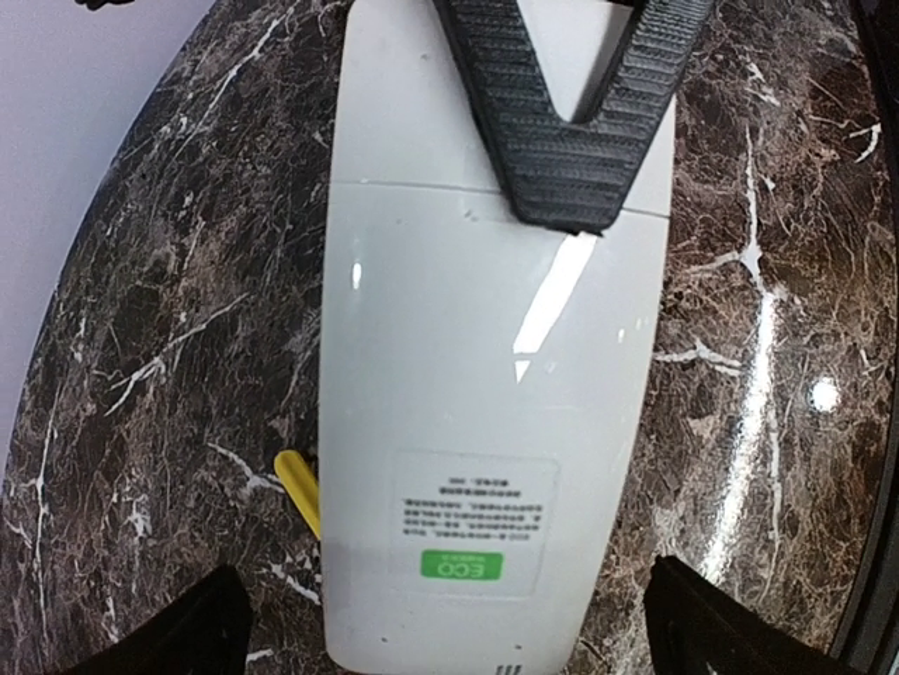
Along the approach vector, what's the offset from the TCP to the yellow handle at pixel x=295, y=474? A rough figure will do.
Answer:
6in.
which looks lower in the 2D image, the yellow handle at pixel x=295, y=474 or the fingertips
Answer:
The fingertips.
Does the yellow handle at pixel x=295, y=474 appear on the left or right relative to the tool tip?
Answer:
Left.
